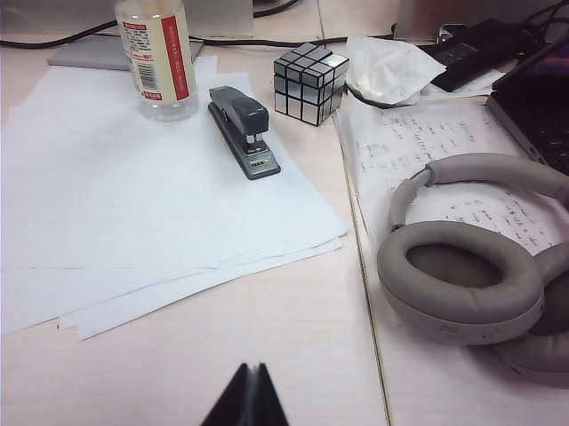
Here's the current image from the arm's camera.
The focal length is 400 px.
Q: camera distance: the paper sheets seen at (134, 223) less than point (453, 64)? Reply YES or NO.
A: YES
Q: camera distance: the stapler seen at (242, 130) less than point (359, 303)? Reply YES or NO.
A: NO
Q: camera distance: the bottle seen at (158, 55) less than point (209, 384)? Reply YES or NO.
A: NO
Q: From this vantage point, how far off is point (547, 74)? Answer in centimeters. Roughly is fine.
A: Somewhere near 41 centimeters.
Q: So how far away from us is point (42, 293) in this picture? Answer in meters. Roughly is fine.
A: The camera is 0.29 meters from point (42, 293).
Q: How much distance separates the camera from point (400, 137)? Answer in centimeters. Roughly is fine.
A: About 43 centimeters from the camera.
